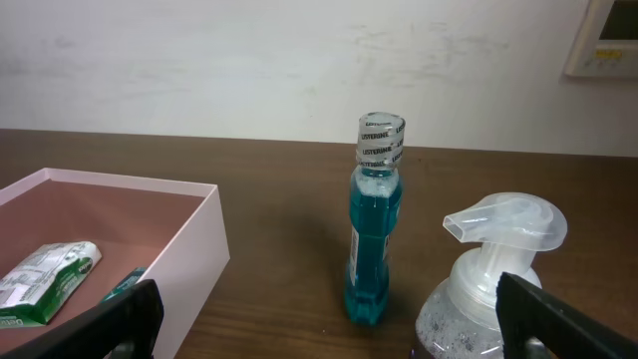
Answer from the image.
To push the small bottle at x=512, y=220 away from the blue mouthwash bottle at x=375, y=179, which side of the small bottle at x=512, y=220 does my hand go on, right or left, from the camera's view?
left
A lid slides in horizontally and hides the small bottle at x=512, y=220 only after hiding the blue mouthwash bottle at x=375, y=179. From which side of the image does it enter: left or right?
left
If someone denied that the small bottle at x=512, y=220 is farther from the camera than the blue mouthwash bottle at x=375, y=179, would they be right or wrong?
right
